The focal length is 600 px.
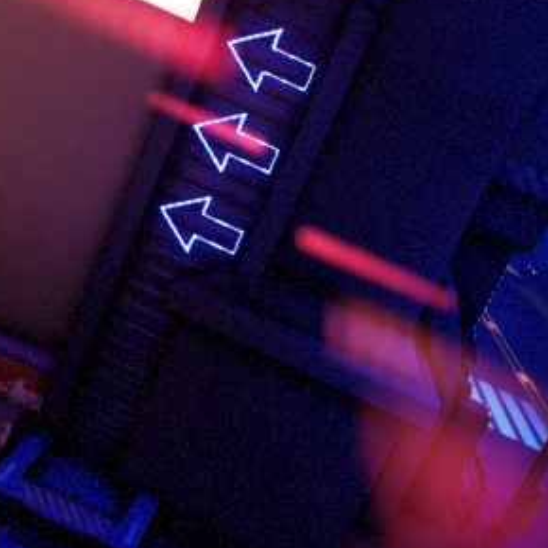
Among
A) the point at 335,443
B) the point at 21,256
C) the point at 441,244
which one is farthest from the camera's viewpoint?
the point at 21,256

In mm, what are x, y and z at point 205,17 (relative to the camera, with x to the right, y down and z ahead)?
(-1036, -3879, 8612)

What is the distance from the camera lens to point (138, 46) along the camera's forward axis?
31.4ft

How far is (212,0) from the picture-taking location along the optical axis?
336 inches

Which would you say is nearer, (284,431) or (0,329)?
(284,431)

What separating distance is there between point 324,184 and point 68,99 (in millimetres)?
4570

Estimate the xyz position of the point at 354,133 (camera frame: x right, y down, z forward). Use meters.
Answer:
(1.25, -2.23, 9.12)

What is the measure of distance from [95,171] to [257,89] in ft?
10.7

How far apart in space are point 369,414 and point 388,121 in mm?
4604

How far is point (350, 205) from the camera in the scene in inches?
372

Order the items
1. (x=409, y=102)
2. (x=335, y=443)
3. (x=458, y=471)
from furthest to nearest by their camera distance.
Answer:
(x=458, y=471) > (x=335, y=443) > (x=409, y=102)

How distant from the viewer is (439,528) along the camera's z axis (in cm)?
1396

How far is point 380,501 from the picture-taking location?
492 inches

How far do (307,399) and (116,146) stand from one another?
5245 millimetres

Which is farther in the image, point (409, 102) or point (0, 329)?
point (0, 329)

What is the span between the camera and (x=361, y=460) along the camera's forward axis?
10202 mm

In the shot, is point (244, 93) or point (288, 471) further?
point (288, 471)

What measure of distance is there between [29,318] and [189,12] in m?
6.18

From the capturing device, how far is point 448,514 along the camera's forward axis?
14556mm

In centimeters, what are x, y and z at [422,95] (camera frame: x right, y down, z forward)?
(225, -275, 883)

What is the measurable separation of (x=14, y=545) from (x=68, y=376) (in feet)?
8.16

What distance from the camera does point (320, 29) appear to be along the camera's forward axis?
8.65m

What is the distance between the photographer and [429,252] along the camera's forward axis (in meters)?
9.52
